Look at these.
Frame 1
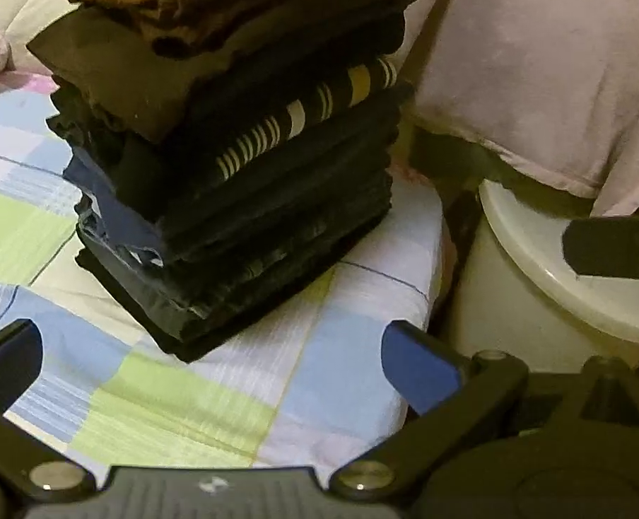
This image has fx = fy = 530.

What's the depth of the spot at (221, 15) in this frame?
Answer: ~0.337 meters.
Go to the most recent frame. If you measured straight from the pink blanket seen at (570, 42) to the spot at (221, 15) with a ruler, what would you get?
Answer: ~0.501 meters.
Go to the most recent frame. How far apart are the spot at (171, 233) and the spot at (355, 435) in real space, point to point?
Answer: ~0.270 meters.
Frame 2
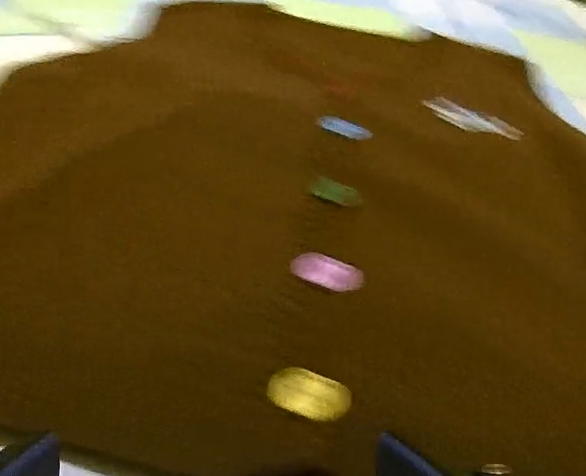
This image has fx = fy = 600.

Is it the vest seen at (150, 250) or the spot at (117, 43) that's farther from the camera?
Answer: The spot at (117, 43).
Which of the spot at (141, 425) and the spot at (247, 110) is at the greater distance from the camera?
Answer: The spot at (247, 110).
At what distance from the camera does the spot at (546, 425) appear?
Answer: ~0.212 meters.
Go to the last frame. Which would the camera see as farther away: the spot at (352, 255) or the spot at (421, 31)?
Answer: The spot at (421, 31).
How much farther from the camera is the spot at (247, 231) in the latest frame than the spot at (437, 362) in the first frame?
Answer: 0.162 meters.
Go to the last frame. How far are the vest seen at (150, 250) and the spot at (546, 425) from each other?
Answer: ~0.178 meters.
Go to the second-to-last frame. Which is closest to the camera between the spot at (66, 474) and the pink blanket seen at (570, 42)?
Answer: The spot at (66, 474).
